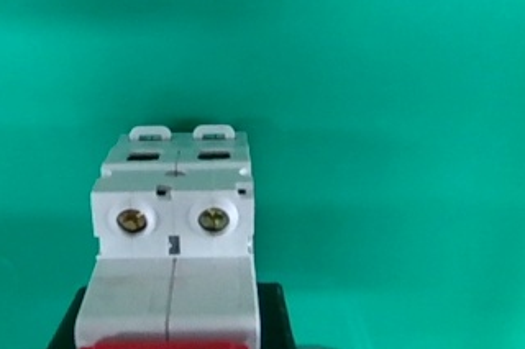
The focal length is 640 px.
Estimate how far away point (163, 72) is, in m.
0.176
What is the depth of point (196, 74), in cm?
17.6
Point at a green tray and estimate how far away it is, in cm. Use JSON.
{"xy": [476, 72], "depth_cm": 17.4}
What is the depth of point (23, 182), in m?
0.185
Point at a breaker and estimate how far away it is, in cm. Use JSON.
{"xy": [168, 326], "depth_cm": 12.4}
